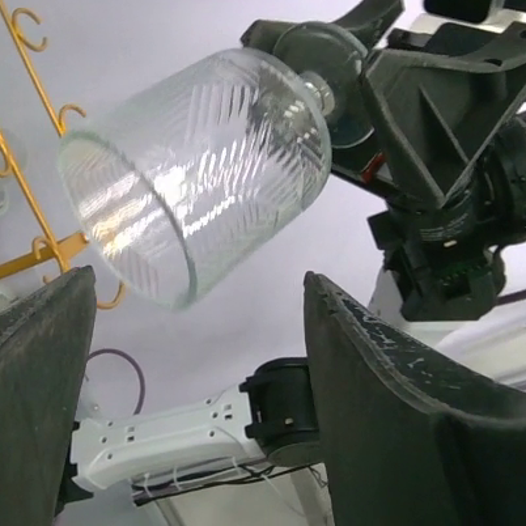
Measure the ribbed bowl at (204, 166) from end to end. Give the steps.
Physical size ≈ 8.6 cm
Edge pixels: (94, 246), (309, 85)
Size in pixels = √((309 - 94)² + (246 - 85)²) = 269 px
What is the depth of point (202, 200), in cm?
15.6
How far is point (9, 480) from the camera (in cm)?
8.9
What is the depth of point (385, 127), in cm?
21.8
